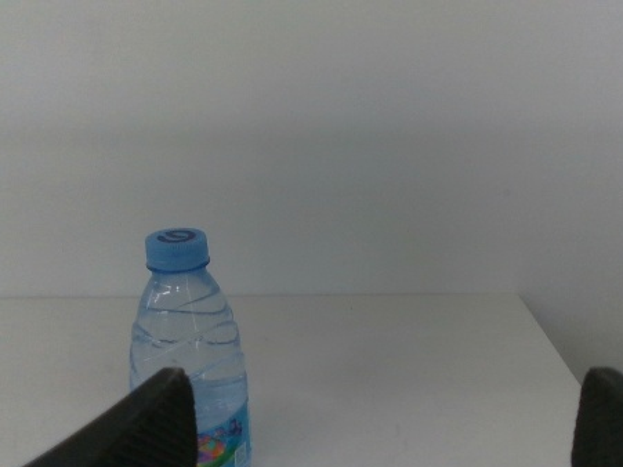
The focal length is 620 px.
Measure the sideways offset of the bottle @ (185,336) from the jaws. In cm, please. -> 9.3 centimetres left
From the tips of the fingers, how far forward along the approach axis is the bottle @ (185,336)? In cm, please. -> approximately 18.7 centimetres
